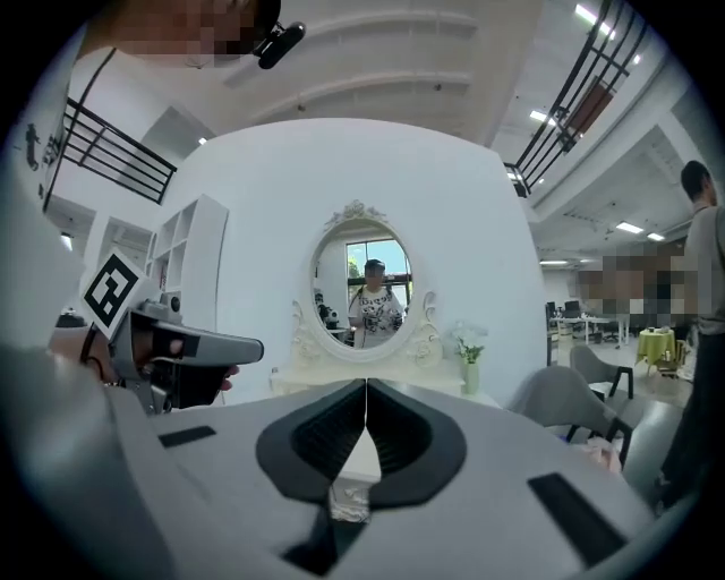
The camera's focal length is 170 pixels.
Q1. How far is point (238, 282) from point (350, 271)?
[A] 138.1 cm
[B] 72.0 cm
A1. [B]

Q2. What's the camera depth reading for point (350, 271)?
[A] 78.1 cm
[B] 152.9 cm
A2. [A]

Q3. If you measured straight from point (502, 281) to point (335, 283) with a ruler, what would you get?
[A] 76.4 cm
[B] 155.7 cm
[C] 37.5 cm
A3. [A]

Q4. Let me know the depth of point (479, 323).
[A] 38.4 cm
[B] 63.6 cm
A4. [B]

